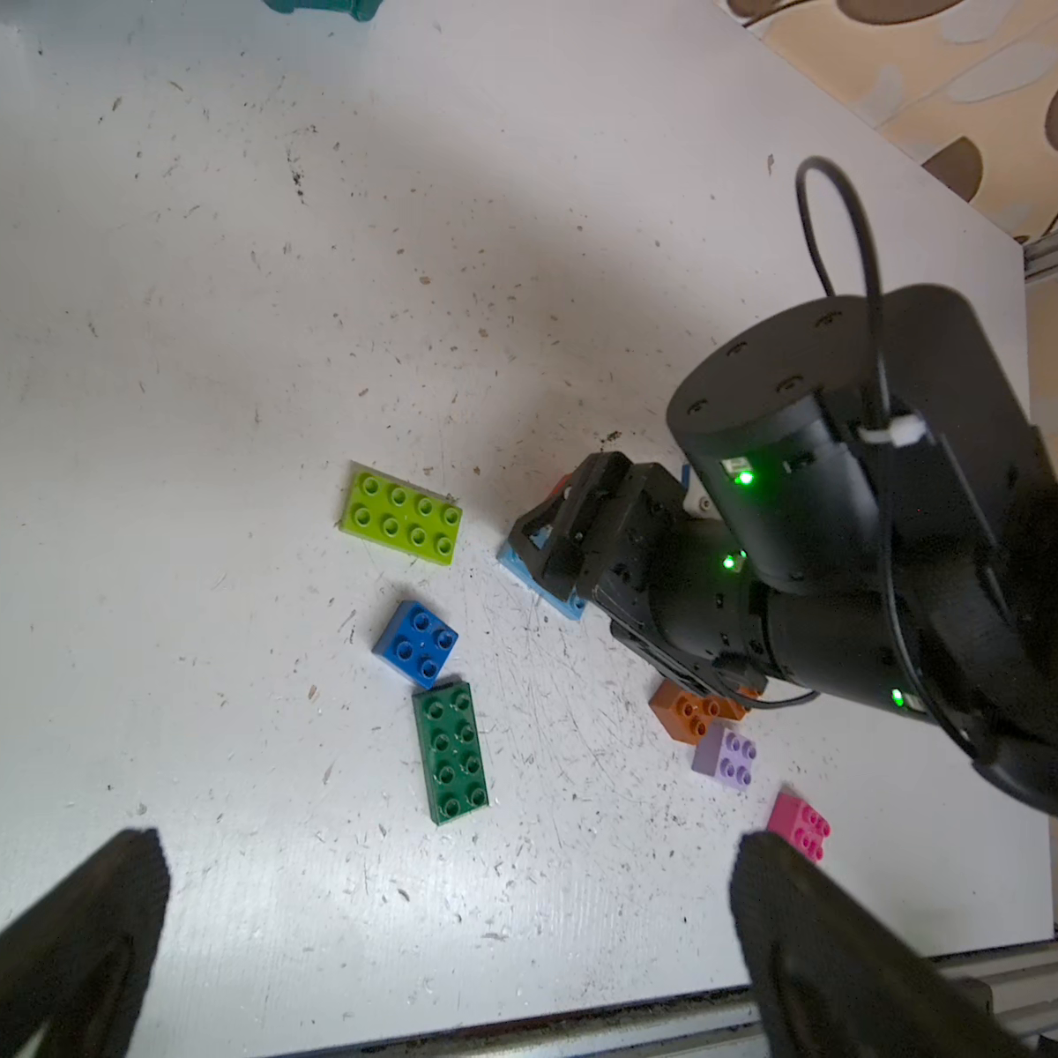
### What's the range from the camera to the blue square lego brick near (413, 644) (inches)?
around 12.0 in

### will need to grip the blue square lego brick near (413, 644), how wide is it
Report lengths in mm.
around 36 mm

